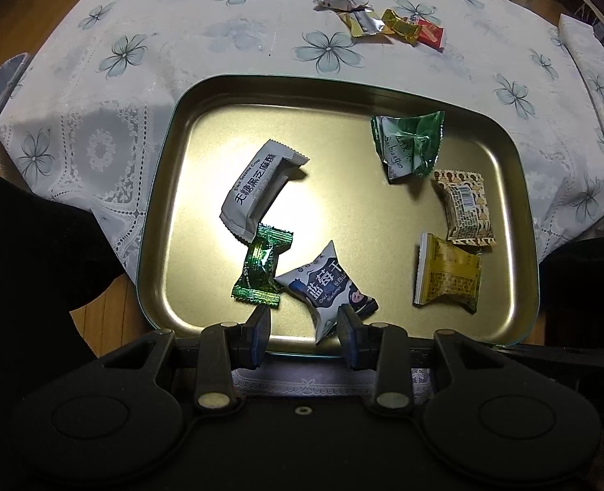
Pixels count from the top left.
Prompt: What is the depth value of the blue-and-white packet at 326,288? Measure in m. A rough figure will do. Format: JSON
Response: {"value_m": 0.20}

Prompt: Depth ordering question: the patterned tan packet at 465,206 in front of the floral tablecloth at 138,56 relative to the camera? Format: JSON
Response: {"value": true}

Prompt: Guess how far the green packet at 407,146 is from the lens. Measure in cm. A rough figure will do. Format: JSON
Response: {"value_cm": 22}

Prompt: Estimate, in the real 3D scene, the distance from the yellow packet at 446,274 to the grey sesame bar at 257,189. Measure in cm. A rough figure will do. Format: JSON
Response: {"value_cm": 15}

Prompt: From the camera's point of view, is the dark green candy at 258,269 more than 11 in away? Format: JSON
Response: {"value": false}

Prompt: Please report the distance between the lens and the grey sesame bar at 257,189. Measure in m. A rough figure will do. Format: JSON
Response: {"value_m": 0.21}

